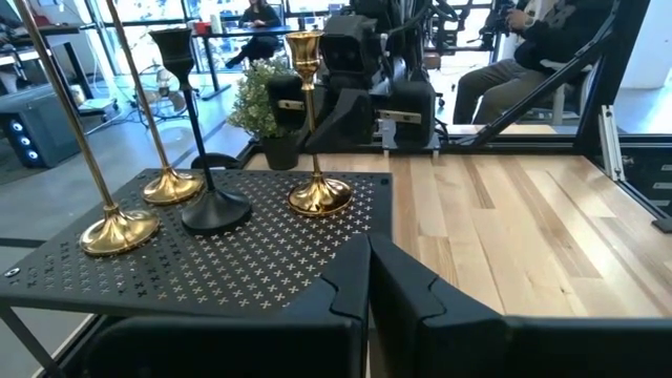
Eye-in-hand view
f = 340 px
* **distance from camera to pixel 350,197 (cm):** 37.8
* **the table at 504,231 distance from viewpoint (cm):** 53.4
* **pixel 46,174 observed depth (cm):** 300.4
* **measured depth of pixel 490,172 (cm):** 70.2
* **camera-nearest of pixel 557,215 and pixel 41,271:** pixel 41,271
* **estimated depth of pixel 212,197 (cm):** 34.3
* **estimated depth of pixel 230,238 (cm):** 32.8
